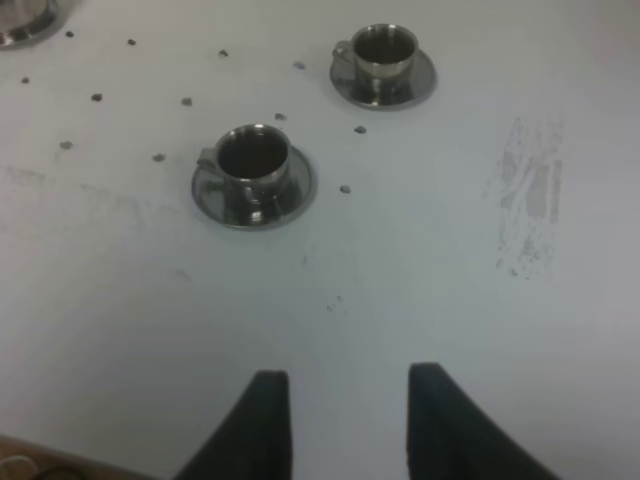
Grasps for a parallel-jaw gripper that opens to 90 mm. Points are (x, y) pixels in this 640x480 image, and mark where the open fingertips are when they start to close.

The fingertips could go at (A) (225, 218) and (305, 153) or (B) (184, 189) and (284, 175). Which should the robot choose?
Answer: A

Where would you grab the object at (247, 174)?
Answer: [[188, 181], [302, 197]]

